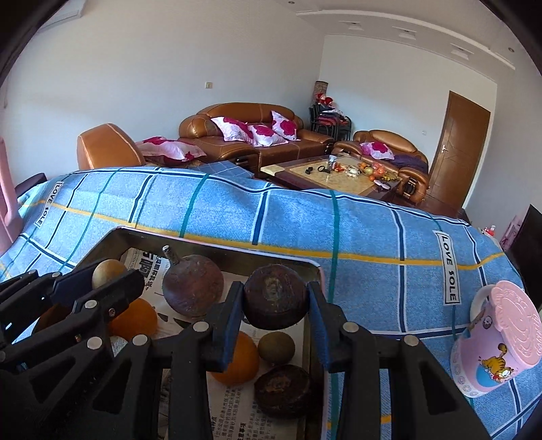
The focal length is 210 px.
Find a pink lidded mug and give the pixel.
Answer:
[498,338]

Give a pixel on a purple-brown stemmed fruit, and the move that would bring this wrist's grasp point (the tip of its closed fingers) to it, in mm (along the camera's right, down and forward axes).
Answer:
(192,287), offset (-56, 1, 3)

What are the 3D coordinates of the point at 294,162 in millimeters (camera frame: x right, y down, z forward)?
(168, -571, 1604)

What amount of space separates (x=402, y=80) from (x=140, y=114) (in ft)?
13.577

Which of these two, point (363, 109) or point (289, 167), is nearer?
point (289, 167)

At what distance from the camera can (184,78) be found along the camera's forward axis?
1.737 meters

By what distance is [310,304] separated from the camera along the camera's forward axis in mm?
105

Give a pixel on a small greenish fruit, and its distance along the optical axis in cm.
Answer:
(276, 346), 12.0 cm

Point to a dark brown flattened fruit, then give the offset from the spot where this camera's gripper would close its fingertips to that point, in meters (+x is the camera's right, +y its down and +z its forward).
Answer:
[274,301], offset (0.000, -0.001, -0.025)

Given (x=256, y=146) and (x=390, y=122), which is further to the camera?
(x=390, y=122)

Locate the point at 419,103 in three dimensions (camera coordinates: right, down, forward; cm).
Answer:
(260.3, -231.9, 247.3)

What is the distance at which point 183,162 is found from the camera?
3.887ft

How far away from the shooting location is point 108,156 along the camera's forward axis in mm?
723

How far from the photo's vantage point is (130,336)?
106 millimetres

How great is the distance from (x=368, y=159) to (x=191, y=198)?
289.4 cm

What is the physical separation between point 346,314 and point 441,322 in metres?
0.121

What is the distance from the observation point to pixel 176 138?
6.895 feet

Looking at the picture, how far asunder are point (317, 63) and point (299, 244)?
4612 mm

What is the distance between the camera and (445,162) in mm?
2645

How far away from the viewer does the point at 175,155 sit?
1.145m

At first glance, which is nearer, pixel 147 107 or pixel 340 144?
pixel 147 107
